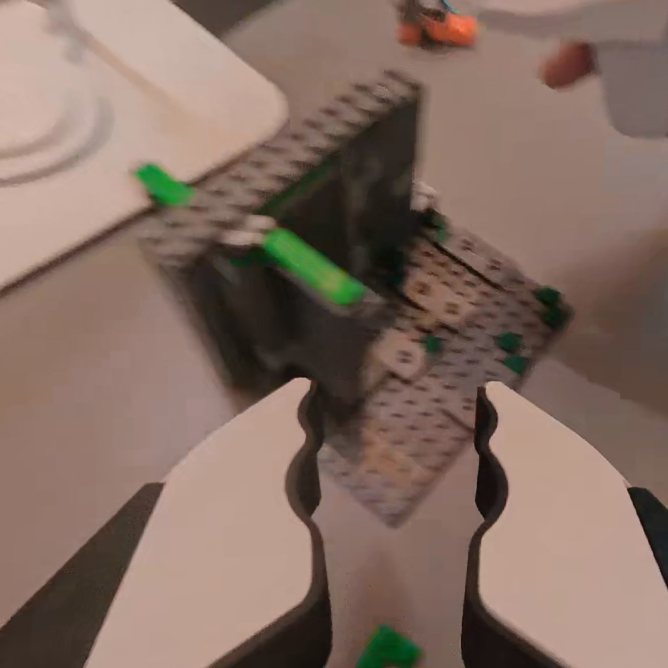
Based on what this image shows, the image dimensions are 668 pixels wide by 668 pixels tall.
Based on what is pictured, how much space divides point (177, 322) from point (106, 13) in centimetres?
21.1

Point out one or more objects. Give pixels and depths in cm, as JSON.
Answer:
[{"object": "lego build", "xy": [408, 339], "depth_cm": 22.9}]

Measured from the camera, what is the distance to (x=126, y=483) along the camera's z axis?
20.2 centimetres

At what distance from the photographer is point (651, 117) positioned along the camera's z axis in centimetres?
17.4

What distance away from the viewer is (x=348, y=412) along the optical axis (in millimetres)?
212

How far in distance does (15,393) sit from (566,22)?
228 mm

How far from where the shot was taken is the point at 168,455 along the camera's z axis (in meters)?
0.208

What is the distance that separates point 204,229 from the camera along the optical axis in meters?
0.164

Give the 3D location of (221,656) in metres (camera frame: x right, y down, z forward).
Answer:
(-0.013, 0.039, 0.061)

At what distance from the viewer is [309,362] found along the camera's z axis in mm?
208

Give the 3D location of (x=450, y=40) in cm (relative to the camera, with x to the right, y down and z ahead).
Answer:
(7.1, -16.6, 34.0)

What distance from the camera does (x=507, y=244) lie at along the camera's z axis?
0.850ft

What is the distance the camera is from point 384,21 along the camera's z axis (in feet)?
1.168
